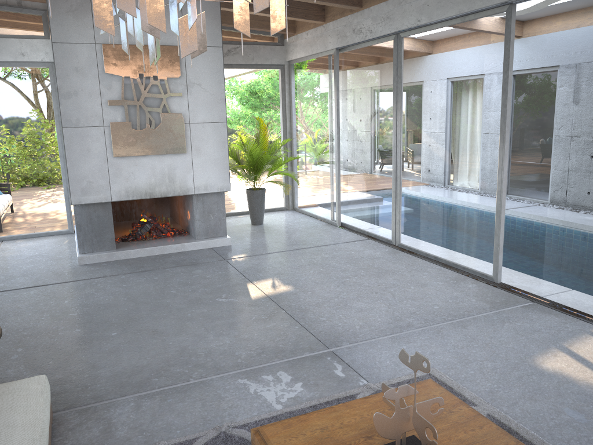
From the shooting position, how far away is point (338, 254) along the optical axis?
6.65 m

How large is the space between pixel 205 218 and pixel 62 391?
12.9 feet

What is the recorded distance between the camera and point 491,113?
203 inches

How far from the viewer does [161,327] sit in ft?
14.7

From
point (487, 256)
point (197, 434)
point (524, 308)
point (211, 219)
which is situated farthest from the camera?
point (211, 219)

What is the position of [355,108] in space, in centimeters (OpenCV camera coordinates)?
(87, -168, 754)

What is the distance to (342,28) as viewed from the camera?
736 centimetres

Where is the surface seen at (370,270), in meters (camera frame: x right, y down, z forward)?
(0.86, 0.55, 5.92)

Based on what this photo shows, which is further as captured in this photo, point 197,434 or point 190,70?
point 190,70

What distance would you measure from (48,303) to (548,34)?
29.7 feet

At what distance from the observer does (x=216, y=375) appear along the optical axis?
11.9 ft

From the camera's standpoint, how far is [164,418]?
10.2 feet

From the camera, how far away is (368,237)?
24.4 ft

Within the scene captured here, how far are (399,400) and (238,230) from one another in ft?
20.6

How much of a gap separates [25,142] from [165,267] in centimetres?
354

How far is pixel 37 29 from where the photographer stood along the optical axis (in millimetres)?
7707

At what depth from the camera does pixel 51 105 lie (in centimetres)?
796

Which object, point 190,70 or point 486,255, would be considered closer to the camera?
point 486,255

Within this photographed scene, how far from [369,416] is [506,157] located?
11.5ft

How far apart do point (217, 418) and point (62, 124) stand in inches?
177

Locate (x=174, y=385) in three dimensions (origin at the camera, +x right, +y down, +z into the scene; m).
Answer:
(-0.84, 1.11, 3.52)

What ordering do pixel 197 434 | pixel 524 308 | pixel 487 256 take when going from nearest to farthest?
pixel 197 434
pixel 524 308
pixel 487 256

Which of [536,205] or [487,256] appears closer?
[487,256]
